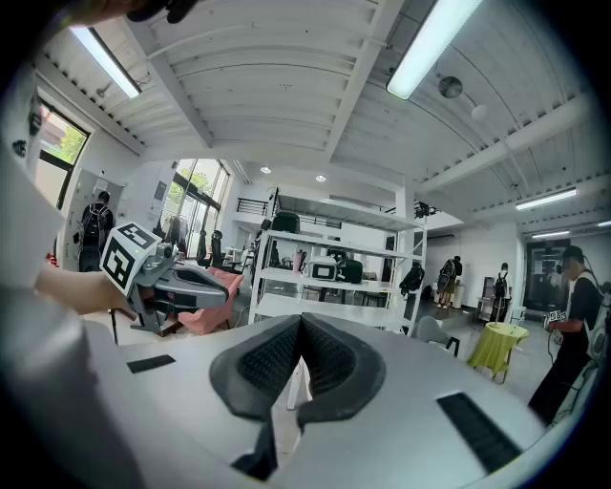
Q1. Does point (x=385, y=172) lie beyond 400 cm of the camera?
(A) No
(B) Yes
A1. (A)

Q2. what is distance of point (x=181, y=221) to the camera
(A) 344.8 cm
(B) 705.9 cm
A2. (A)

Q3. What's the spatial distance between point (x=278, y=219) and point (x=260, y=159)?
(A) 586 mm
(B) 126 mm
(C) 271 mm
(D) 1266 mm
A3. (D)

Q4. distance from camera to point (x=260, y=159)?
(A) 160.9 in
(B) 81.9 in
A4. (B)

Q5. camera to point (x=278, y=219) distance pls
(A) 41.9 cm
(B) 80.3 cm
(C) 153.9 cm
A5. (C)

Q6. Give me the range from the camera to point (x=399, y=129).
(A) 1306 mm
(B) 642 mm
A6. (A)

